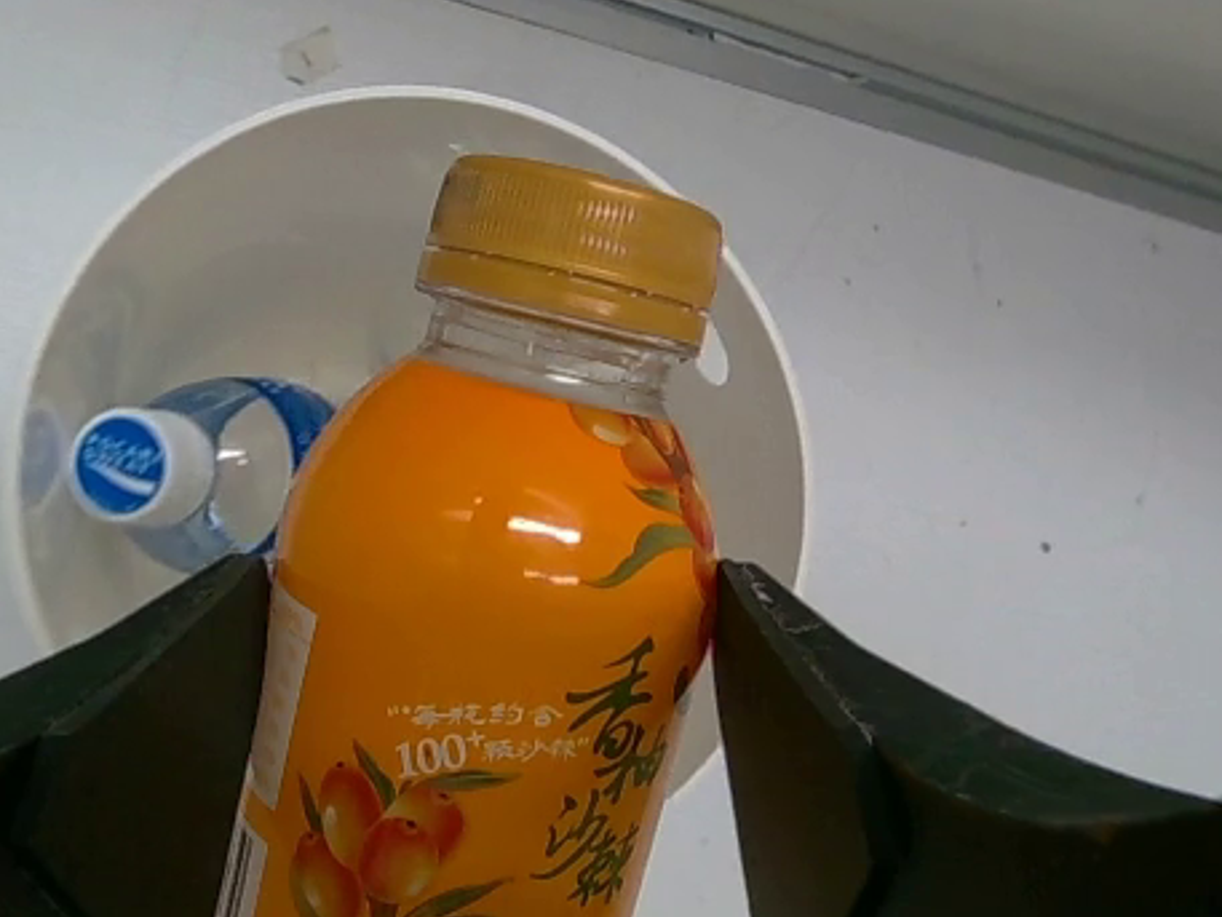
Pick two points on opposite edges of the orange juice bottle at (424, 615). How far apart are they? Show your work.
Real span: about 5.5 cm
Endpoints: (273, 590), (698, 660)
Span in the image = sqrt((698 - 273)^2 + (660 - 590)^2) = 431 px
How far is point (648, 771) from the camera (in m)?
0.133
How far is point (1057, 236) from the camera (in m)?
0.611
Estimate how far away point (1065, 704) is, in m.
0.573
